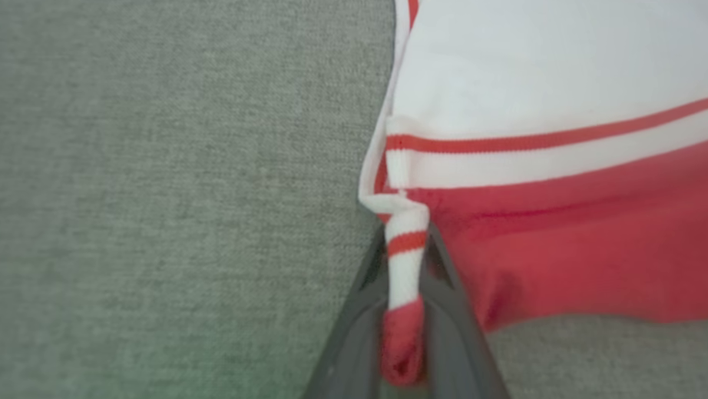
**Question:** Where along the depth axis is pixel (279, 20), counting from the camera?
**Answer:** 0.130 m

**Question:** Where along the depth axis is pixel (53, 307), counting from the camera?
**Answer:** 0.099 m

**Question:** Where along the depth axis is pixel (688, 62), counting from the camera?
**Answer:** 0.117 m

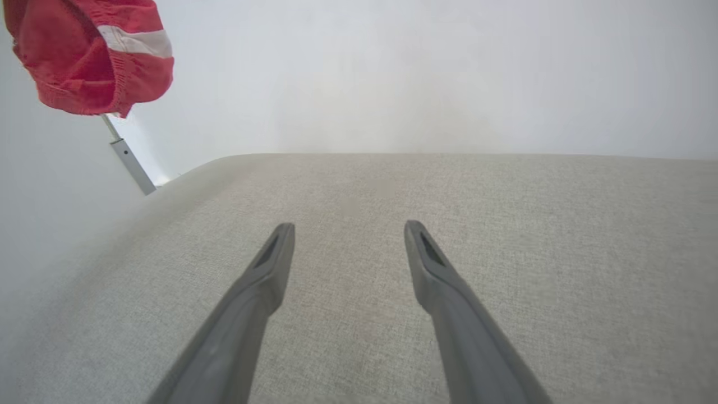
**Question:** Where along the depth axis is pixel (519, 76), counting from the camera?
**Answer:** 0.445 m

**Question:** Where along the depth axis is pixel (472, 202), counting from the camera?
**Answer:** 0.273 m

**Question:** Where along the depth axis is pixel (505, 195), counting from the camera?
**Answer:** 0.276 m

